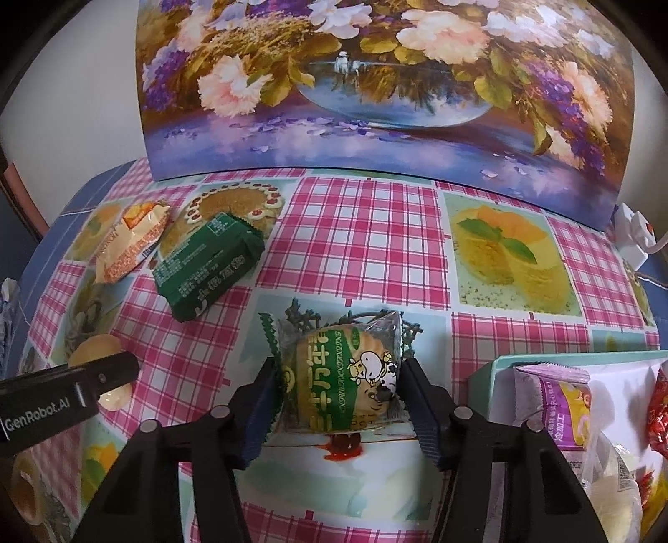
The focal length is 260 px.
the point at 279,373 camera range	11 centimeters
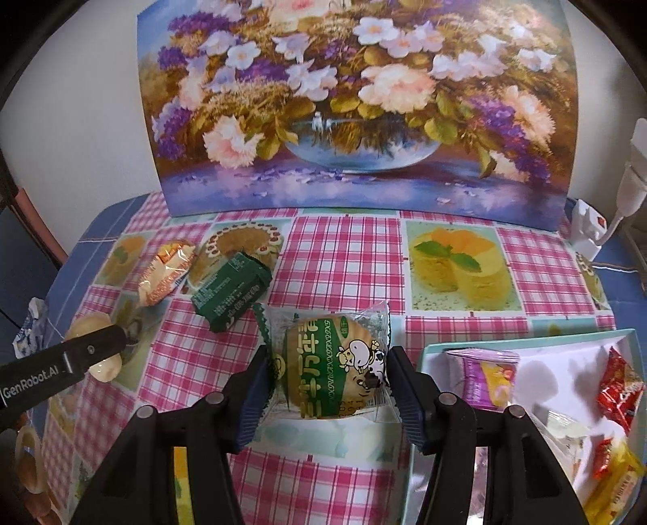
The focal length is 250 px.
the point at 393,123 camera range	21 centimeters
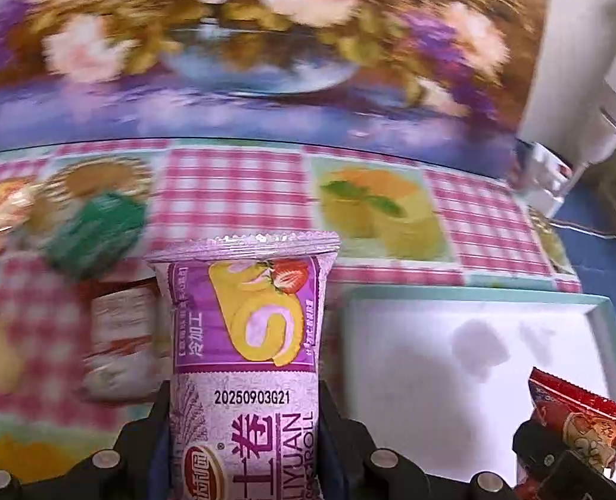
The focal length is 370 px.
the point at 270,55 camera range	29 centimeters
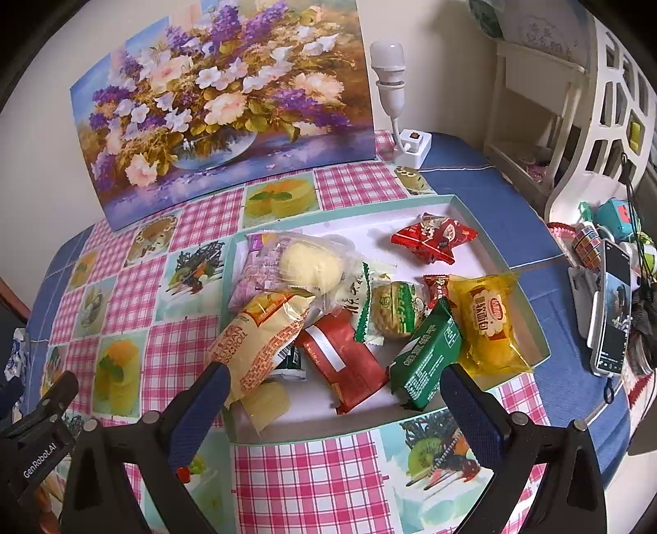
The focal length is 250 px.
the point at 300,406 camera range	20 centimeters
